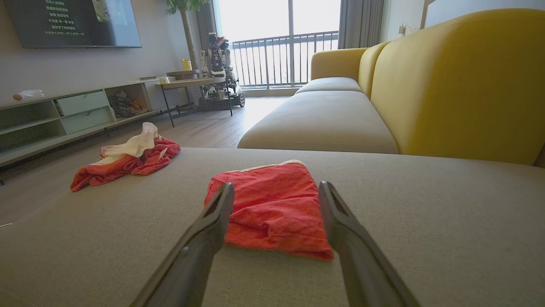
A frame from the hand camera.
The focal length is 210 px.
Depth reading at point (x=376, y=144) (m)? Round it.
0.7 meters

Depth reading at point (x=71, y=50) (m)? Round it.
2.0 meters

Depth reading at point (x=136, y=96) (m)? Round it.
2.5 meters

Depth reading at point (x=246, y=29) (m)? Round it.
3.9 meters

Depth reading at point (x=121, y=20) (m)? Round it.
2.4 meters

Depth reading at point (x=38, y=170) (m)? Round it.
1.6 meters

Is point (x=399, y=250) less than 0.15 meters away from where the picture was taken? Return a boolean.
False

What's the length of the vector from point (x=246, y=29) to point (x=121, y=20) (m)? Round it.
2.2 meters

